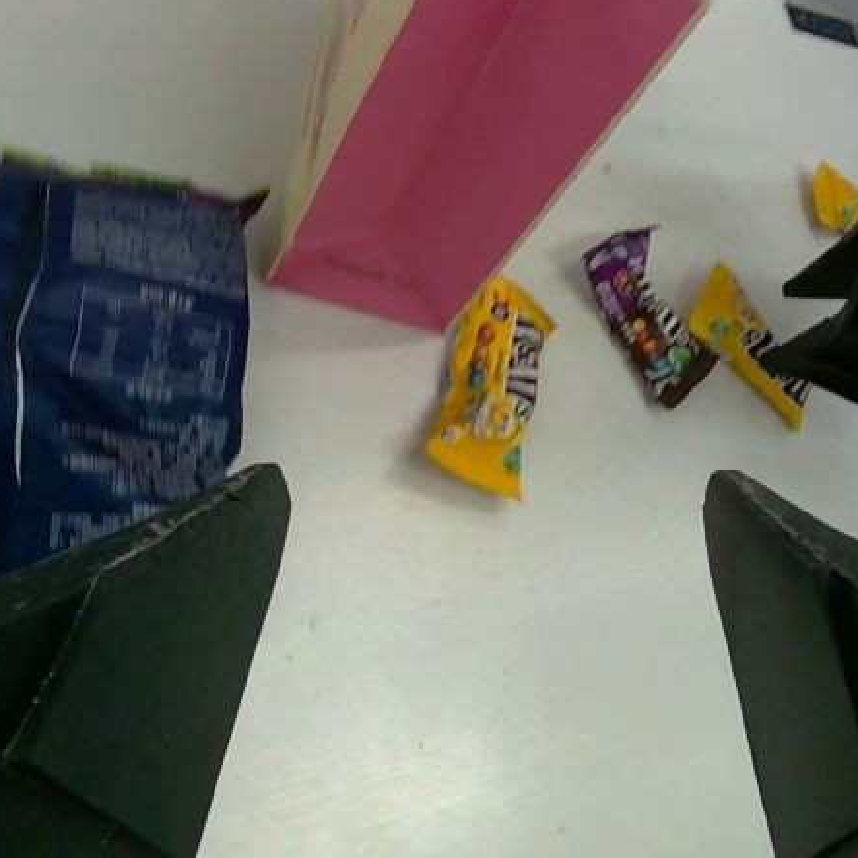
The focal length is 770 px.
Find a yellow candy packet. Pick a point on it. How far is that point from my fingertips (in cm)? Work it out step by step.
Where the fingertips would meet: pixel (491, 485), depth ≈ 14.9 cm
Yellow candy packet: pixel (476, 441), depth ≈ 41.4 cm
Forward = object depth - fingertip depth = 41.4 - 14.9 = 26.5 cm
Right of the fingertips ≈ -1.8 cm
Down from the fingertips ≈ 0.6 cm
Total distance = sqrt(forward^2 + right^2 + down^2) = sqrt(26.5^2 + (-1.8)^2 + 0.6^2) = 26.6 cm
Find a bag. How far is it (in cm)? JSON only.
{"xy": [484, 53], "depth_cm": 26.3}
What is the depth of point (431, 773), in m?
0.384
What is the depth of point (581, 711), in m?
0.432
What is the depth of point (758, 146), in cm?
65.7
